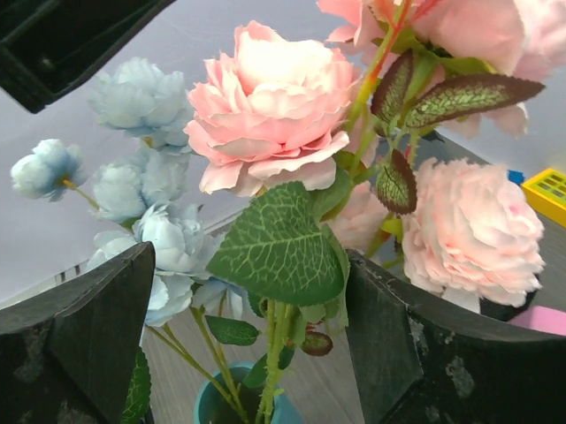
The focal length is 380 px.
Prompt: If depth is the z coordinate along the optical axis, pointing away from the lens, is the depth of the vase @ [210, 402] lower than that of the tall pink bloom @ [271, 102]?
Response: No

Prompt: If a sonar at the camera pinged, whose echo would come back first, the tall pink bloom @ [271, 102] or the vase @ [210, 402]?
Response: The tall pink bloom

